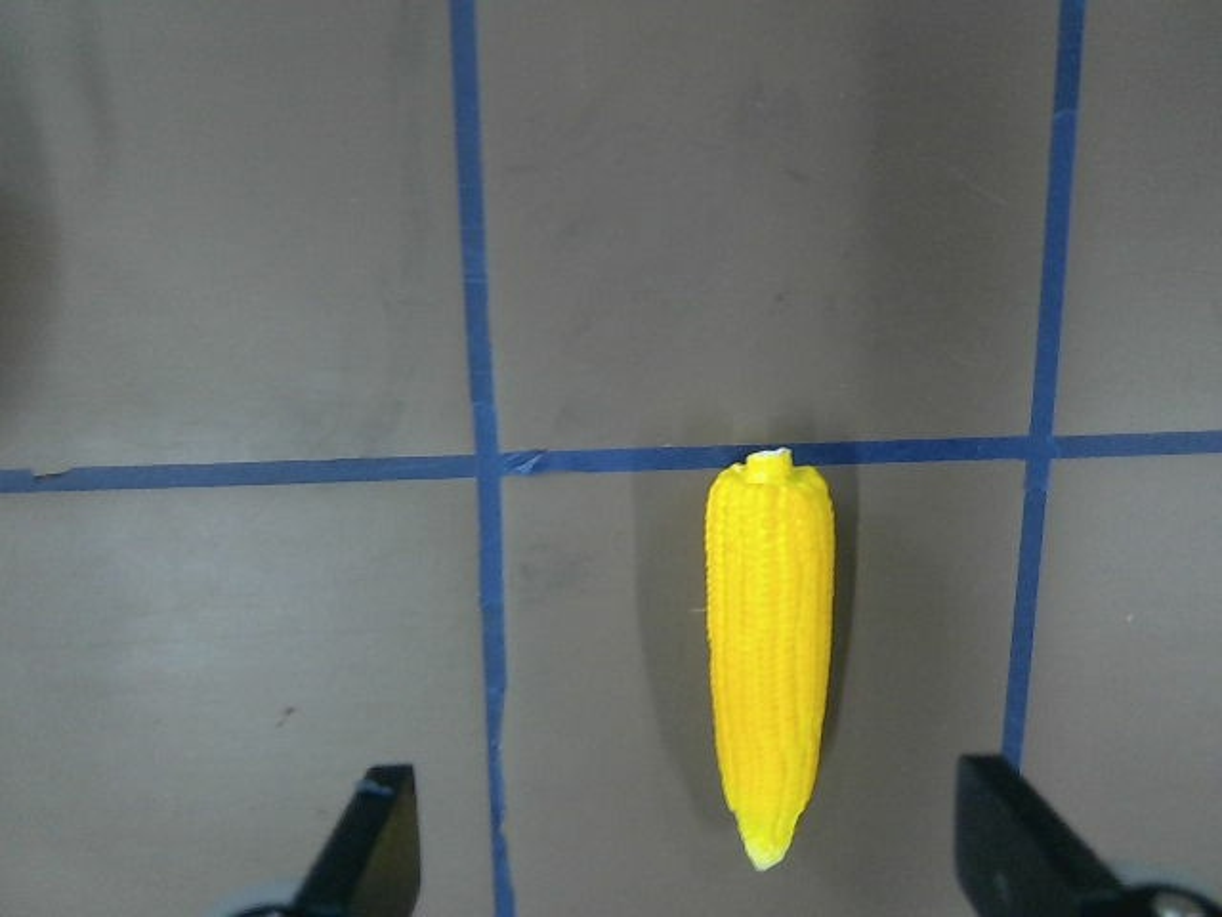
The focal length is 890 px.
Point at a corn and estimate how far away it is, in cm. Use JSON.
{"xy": [770, 533], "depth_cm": 33.3}
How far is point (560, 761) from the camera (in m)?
0.40
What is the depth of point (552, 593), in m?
0.38
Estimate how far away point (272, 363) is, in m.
0.36
